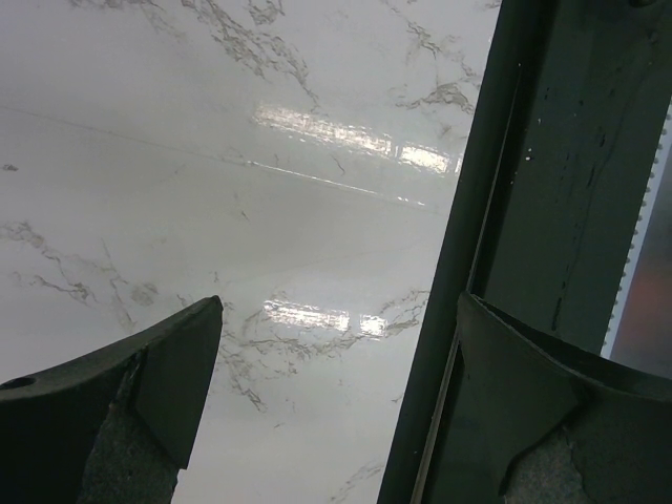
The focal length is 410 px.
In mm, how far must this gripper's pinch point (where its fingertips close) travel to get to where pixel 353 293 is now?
105

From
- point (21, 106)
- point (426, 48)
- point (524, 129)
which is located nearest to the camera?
point (21, 106)

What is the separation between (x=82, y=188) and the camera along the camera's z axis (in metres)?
0.20

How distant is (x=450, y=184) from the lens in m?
0.26

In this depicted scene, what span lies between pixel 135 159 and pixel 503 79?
8.98 inches

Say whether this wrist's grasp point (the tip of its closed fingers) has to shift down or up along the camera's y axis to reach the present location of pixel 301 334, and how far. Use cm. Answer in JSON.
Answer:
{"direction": "down", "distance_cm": 3.0}

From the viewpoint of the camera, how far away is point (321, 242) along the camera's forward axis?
0.24 meters

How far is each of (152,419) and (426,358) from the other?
213 millimetres

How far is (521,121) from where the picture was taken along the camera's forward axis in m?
0.27

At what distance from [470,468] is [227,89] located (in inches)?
11.81

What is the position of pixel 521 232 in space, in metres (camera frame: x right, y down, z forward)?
(0.122, -0.014, 0.280)

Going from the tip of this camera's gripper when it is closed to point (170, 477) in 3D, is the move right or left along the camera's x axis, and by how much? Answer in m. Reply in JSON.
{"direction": "left", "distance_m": 0.043}

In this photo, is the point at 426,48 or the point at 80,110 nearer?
the point at 80,110

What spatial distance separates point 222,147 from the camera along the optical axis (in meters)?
0.22

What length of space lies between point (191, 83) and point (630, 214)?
30.9 centimetres

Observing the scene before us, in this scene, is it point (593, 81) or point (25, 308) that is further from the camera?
point (593, 81)

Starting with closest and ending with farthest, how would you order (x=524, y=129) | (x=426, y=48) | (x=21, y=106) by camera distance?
(x=21, y=106) → (x=426, y=48) → (x=524, y=129)

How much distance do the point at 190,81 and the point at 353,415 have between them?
0.22 meters

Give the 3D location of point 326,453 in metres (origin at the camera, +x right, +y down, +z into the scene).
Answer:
(-0.010, 0.129, 0.264)

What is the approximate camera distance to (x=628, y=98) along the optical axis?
28.7 centimetres

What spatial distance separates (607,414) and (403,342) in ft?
0.68

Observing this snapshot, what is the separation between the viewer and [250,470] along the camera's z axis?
251mm

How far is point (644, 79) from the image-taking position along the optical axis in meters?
0.29

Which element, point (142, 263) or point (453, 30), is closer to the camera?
point (142, 263)

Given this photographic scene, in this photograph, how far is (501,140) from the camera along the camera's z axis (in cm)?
27.4

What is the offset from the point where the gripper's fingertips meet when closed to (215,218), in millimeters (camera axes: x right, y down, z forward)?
(-67, -38, 75)

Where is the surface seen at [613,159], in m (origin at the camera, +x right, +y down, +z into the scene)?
(0.193, -0.067, 0.290)
